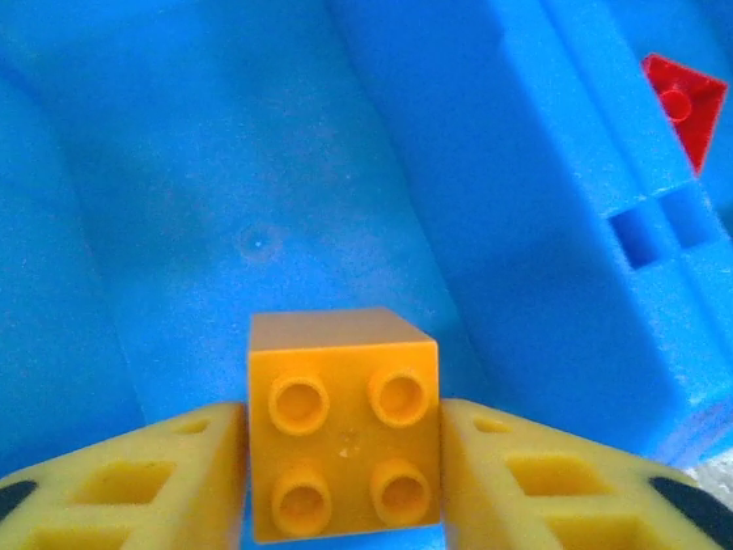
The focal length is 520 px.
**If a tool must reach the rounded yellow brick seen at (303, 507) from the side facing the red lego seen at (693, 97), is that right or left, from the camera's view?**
right

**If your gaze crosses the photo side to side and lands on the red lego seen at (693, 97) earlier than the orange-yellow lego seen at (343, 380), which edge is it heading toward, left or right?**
left

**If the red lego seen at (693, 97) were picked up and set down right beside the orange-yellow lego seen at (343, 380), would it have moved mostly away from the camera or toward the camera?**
toward the camera

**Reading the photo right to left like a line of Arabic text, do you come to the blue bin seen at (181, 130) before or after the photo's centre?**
after

